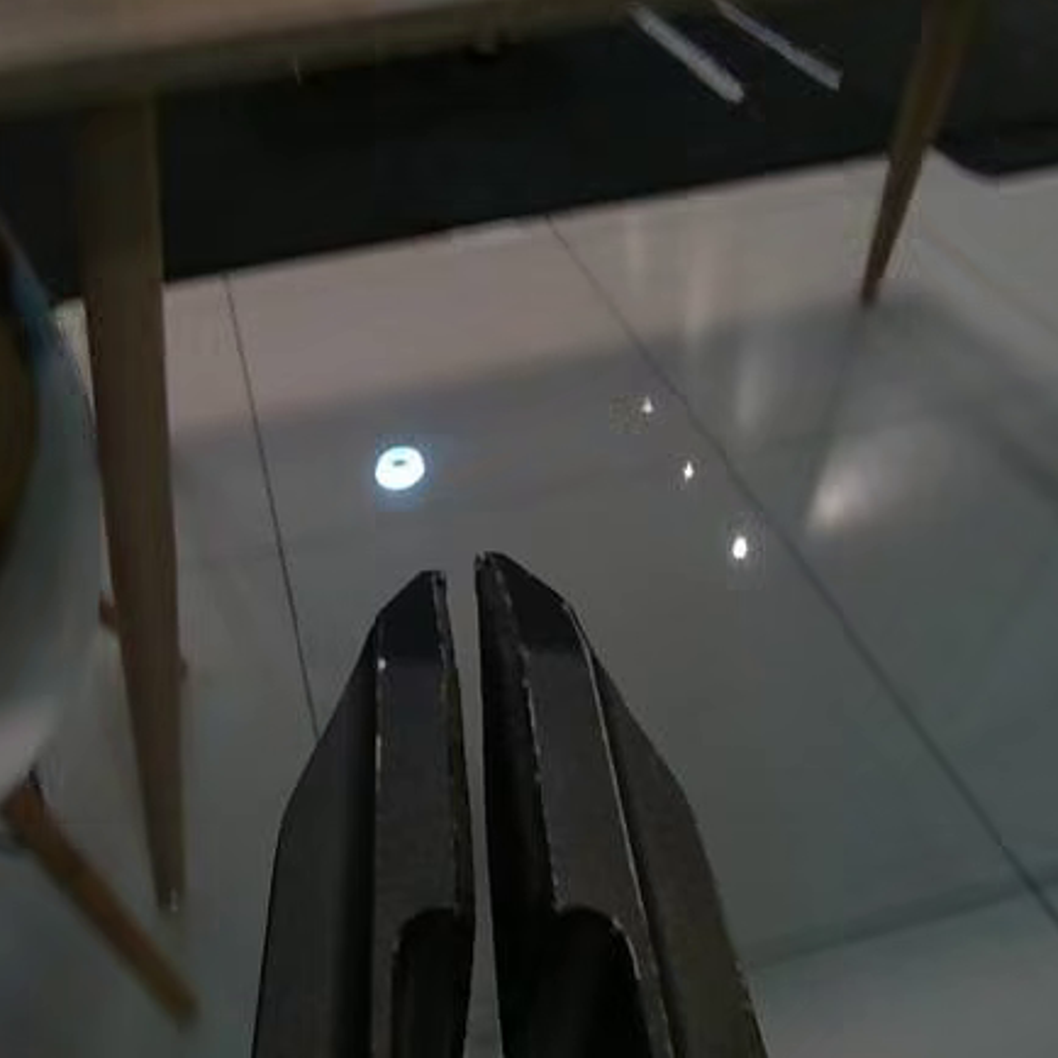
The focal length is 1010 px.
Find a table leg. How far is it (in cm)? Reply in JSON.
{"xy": [118, 154], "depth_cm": 54.2}
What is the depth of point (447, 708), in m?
0.08
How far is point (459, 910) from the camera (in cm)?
6.8
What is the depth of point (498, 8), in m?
0.42
